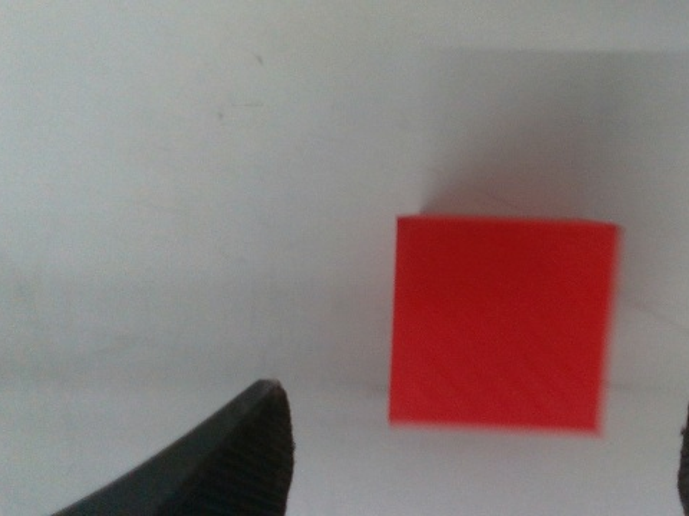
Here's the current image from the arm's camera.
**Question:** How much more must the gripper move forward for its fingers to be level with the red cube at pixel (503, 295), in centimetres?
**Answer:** 3.1 cm forward.

